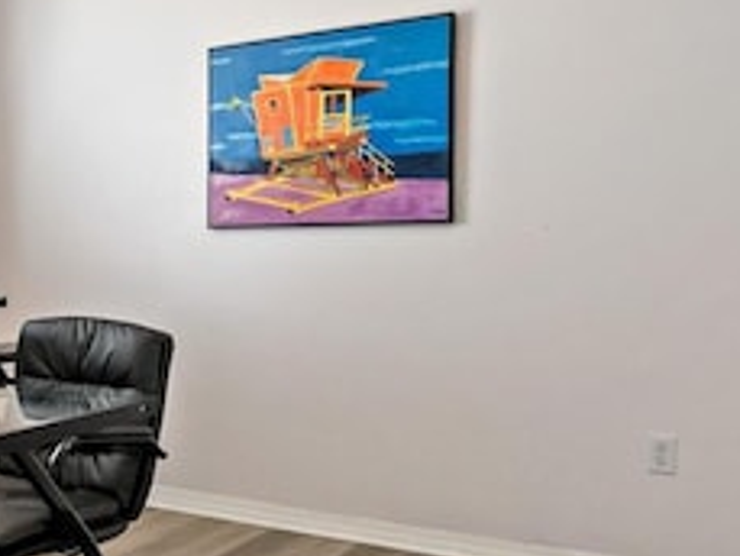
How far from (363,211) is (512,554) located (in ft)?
4.34

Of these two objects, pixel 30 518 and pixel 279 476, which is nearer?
pixel 30 518

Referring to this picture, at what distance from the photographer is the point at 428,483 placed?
3.75m

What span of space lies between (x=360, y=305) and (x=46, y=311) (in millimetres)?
1571

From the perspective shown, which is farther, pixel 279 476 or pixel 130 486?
pixel 279 476

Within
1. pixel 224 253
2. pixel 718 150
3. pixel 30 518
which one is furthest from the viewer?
pixel 224 253

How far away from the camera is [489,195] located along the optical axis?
3633 mm

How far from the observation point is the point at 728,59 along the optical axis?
335cm

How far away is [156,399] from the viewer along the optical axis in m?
2.51

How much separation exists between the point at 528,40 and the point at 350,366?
4.45 feet

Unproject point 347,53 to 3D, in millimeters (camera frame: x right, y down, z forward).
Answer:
(-106, -865, 3768)

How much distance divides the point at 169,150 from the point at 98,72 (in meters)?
0.54

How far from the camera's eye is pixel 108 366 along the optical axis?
104 inches

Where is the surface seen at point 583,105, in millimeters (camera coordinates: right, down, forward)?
(680, -590, 3516)

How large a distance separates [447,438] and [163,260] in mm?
1399

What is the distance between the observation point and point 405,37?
3681 mm

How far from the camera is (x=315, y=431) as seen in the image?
3.91m

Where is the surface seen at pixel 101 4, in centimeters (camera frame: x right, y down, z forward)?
(-123, -126, 424)

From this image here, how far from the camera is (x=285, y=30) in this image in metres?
3.90

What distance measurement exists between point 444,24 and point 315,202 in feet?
2.66

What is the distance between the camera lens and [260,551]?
3.63 meters

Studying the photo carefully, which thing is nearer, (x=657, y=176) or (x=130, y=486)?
(x=130, y=486)

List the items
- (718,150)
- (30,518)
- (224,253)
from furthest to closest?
1. (224,253)
2. (718,150)
3. (30,518)
